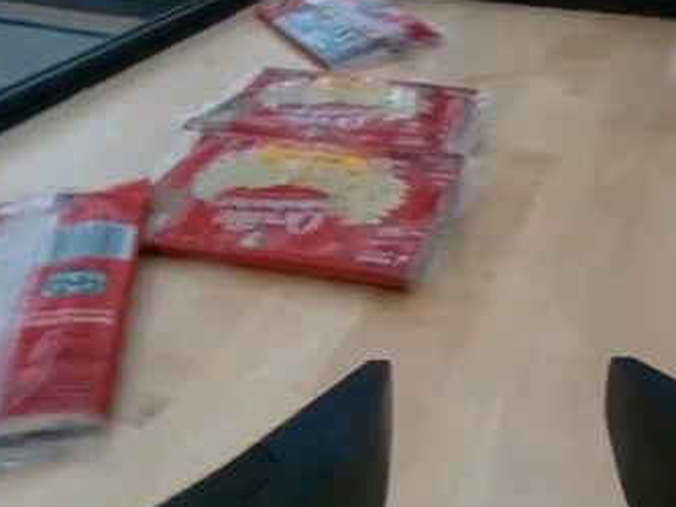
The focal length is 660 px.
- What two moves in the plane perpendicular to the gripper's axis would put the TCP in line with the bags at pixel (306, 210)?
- Move 3.0 inches to the left and 1.0 inches down.
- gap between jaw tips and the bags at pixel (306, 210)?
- I'd put it at 9.5 inches.
